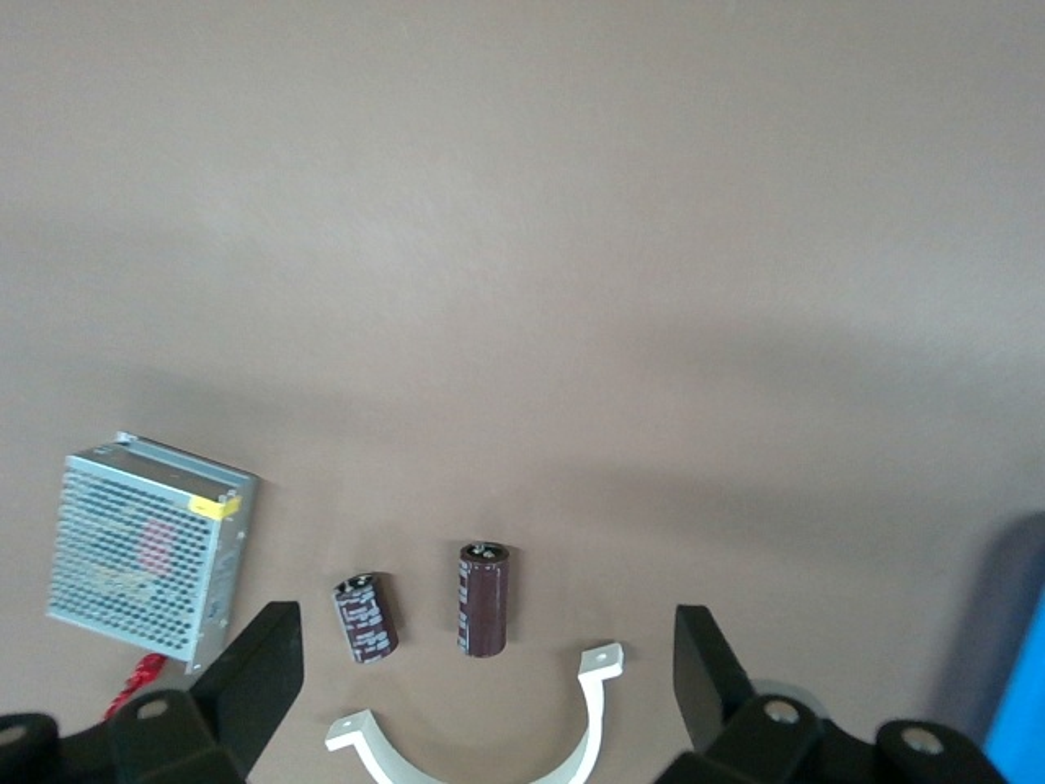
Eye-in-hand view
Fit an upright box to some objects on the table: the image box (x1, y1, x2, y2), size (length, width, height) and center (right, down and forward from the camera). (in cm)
- dark brown cylindrical capacitor: [459, 542, 509, 658]; [6.4, 2.8, 2.6]; [-2.2, 12.3, 38.2] cm
- dark brown cylindrical capacitor: [333, 573, 398, 663]; [4.9, 2.6, 2.7]; [-9.5, 13.8, 39.3] cm

